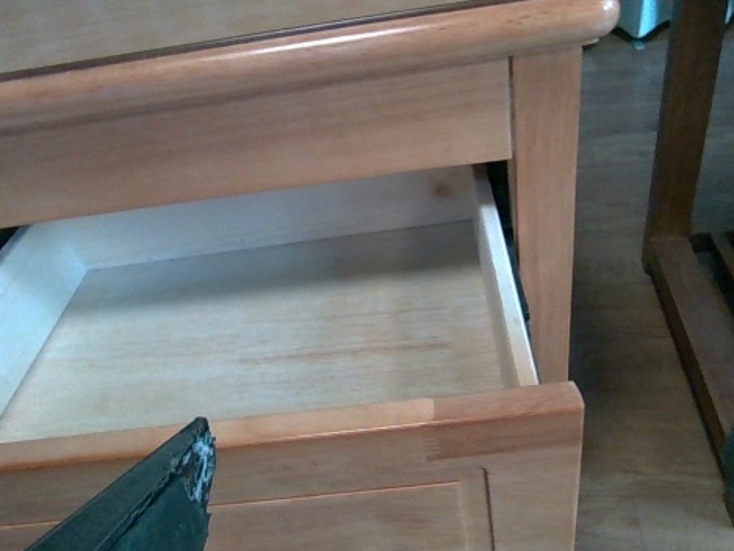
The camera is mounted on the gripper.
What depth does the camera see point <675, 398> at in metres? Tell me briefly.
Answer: The distance from the camera to point <675, 398> is 0.677 m.
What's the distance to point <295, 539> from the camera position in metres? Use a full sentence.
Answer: From the viewpoint of this photo, point <295, 539> is 0.285 m away.
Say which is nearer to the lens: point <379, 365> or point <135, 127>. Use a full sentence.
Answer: In this photo, of point <379, 365> and point <135, 127>, the one closer to the camera is point <135, 127>.
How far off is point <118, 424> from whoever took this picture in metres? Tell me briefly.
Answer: In camera coordinates, point <118, 424> has a depth of 0.412 m.
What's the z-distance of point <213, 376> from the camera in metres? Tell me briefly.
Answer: The camera is separated from point <213, 376> by 0.431 m.
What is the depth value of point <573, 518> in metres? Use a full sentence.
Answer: From the look of it, point <573, 518> is 0.272 m from the camera.
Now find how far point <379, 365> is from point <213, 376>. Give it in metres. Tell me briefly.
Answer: The distance from point <213, 376> to point <379, 365> is 0.115 m.
